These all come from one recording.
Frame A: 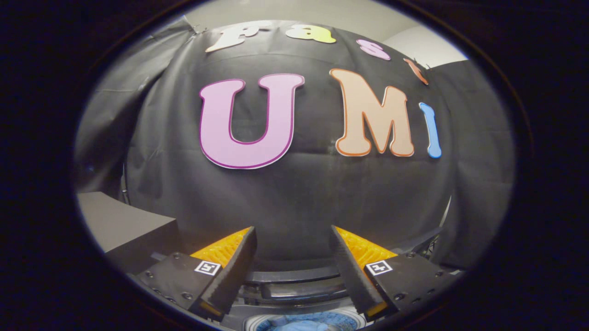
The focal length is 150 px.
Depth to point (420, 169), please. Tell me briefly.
402 mm, roughly.
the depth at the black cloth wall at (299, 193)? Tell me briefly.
Estimated at 319 mm.
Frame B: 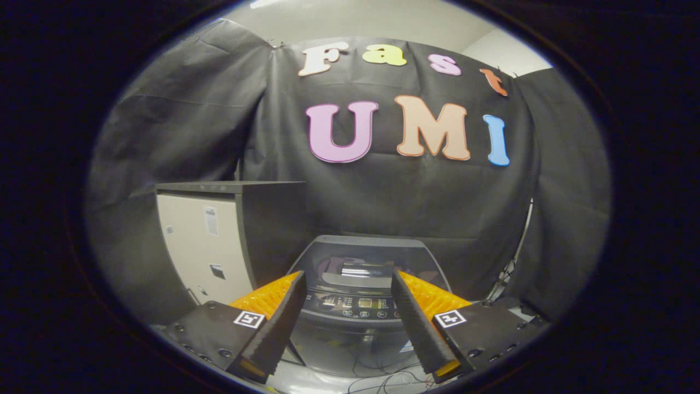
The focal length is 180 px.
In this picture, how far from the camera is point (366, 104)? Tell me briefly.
Roughly 616 mm.
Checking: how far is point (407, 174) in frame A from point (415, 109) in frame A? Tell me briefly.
325 mm
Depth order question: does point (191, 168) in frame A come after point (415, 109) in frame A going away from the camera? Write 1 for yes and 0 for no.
0
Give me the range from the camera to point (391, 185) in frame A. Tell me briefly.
376 mm.
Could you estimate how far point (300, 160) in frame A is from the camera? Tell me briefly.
Roughly 315 mm.
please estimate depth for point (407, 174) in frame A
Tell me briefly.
389 mm or so.
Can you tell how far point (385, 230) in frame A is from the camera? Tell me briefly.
389 mm or so.
